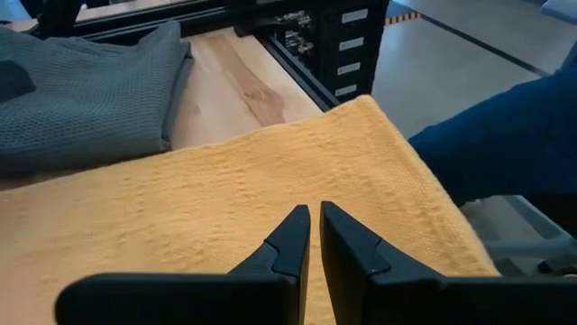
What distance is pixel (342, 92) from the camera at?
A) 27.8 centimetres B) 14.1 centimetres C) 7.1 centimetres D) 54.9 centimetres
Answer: D) 54.9 centimetres
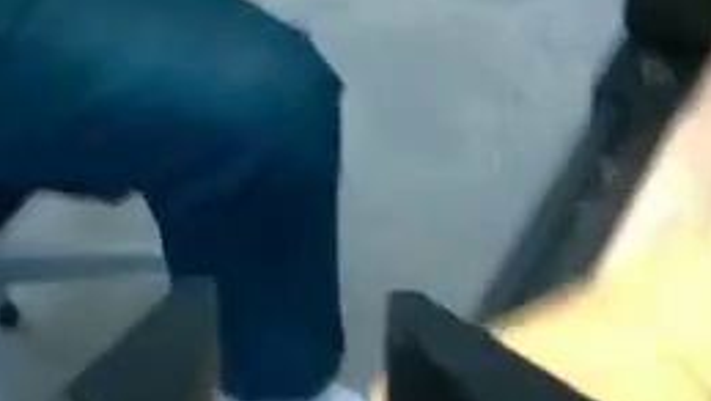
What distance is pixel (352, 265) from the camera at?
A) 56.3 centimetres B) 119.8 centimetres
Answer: B) 119.8 centimetres
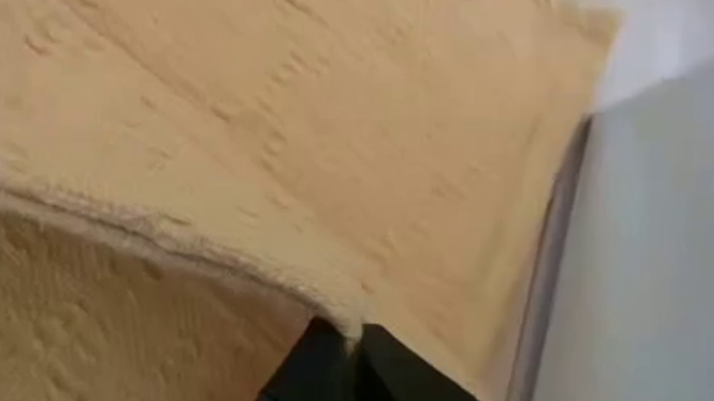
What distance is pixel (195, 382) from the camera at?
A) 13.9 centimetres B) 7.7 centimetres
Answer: A) 13.9 centimetres
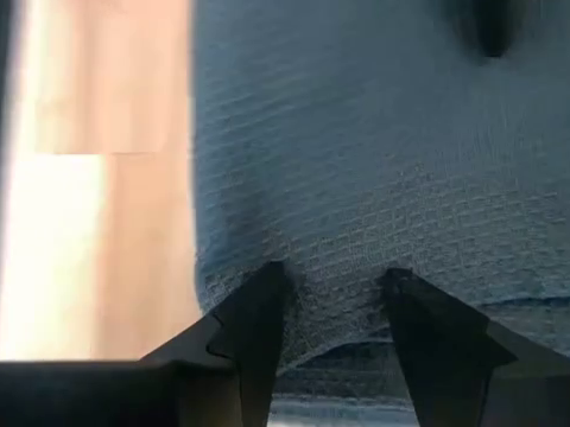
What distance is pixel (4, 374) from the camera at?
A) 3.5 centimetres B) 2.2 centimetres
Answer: A) 3.5 centimetres
